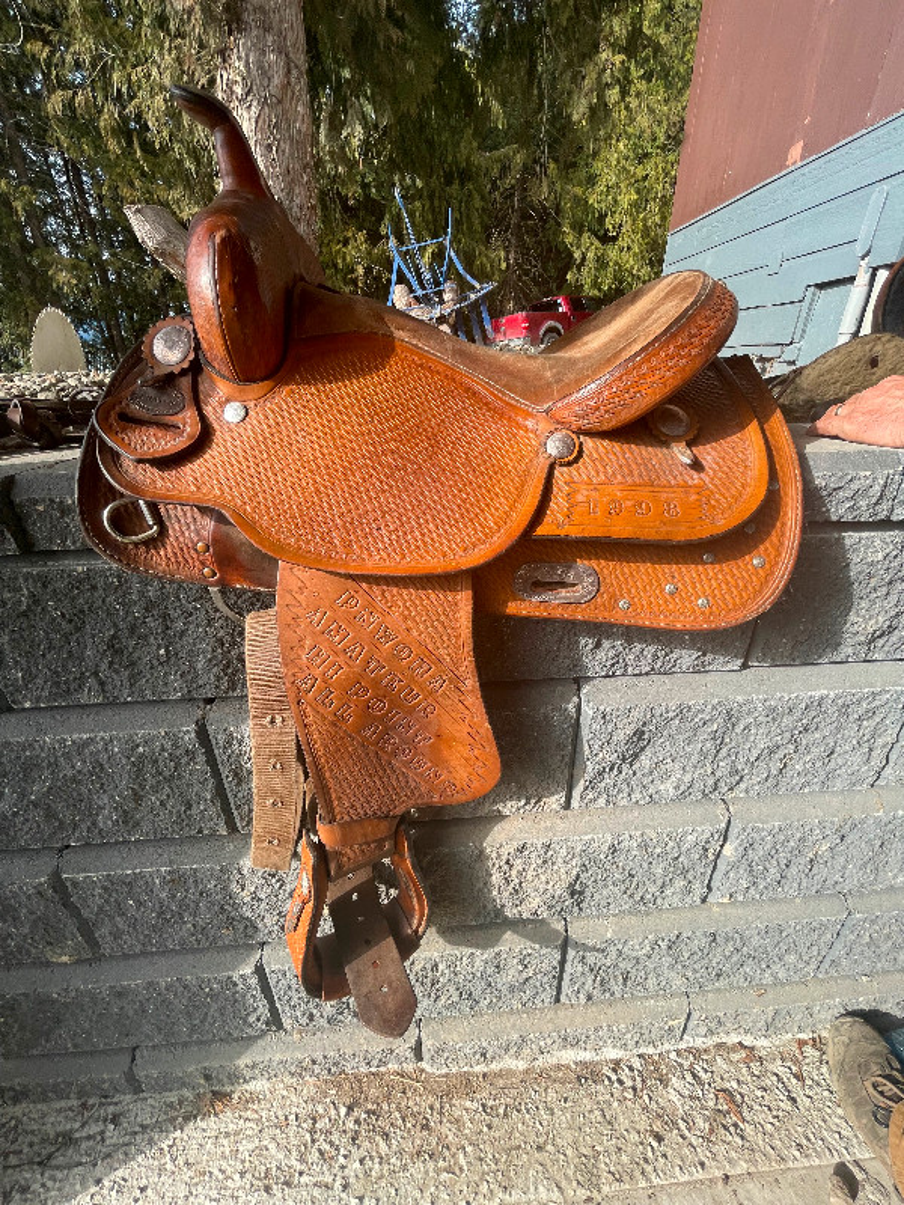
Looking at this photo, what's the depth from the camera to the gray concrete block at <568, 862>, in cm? It's 72cm away.
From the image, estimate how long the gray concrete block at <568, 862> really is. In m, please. 0.29m end to end.
